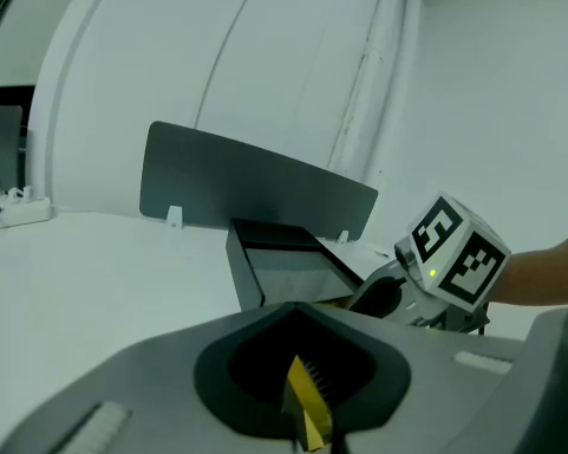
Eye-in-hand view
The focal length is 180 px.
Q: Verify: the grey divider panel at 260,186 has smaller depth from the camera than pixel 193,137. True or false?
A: False.
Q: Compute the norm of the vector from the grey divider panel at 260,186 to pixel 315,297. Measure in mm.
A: 338 mm.
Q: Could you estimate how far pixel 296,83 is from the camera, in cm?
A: 50.7 cm.
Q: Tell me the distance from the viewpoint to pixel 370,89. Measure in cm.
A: 51.1 cm.
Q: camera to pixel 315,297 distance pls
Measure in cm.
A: 25.3 cm.
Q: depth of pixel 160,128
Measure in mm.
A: 330 mm.
